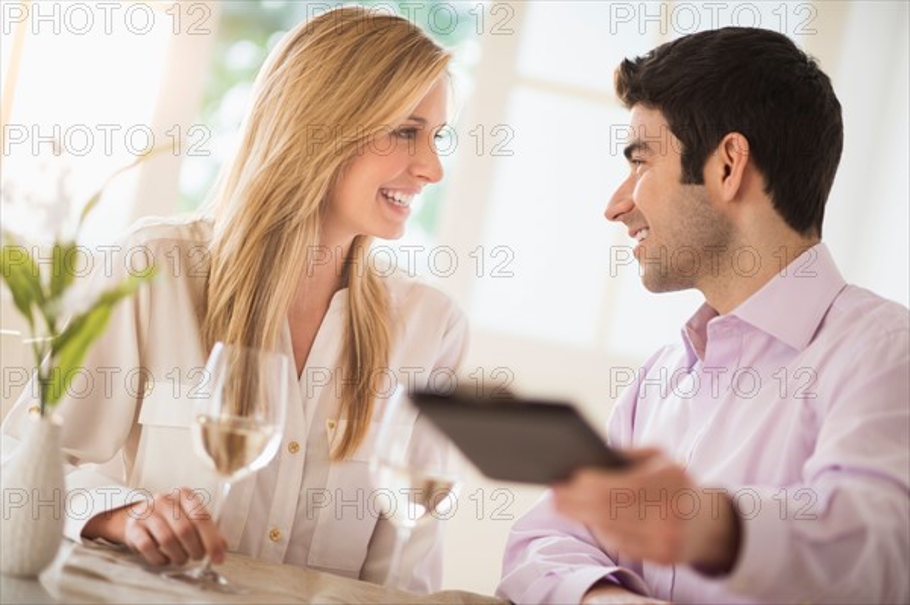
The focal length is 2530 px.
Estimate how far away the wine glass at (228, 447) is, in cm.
194.3
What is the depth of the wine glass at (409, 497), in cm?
188.8
